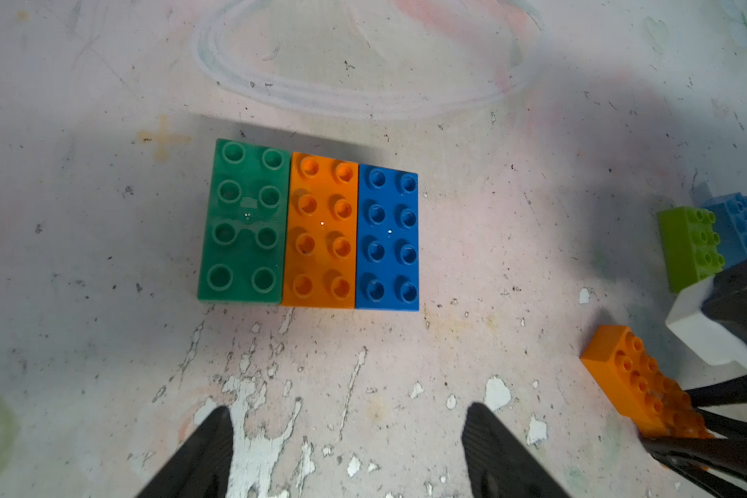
[request] I'd like to know the distance between the blue brick near 388,253 and the green brick near 244,243.
A: 6.4 cm B: 3.9 cm
[reply] A: 6.4 cm
[request] What does the green brick near 244,243 measure lengthwise?
A: 6.3 cm B: 9.7 cm
[reply] A: 6.3 cm
[request] For a 2 cm opening, is the orange brick near 321,222 narrow enough?
A: No B: Yes
[reply] A: No
